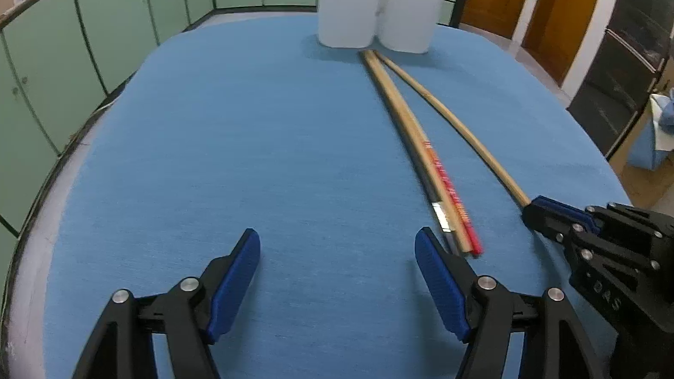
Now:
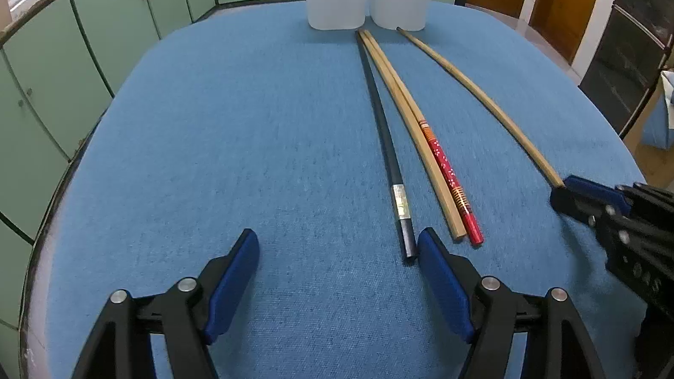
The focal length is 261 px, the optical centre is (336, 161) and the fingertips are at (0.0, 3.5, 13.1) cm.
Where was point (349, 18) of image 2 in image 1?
[358, 37]
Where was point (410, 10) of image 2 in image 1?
[416, 34]
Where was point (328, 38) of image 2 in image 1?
[337, 55]
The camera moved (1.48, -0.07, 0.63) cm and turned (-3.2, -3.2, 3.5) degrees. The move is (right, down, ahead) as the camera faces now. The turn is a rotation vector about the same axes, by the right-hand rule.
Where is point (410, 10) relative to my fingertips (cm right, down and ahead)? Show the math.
In image 1: (416, 34)
Lens distortion: too large to triangulate
Depth ≈ 24.7 cm
Right of the camera ≈ 8.2 cm
Down from the camera ≈ -16.8 cm
From the fingertips = (right, down, depth) - fingertips = (8.2, -16.8, 24.7) - (0.0, 3.5, 13.1) = (8.2, -20.3, 11.6) cm
Between the fingers? no
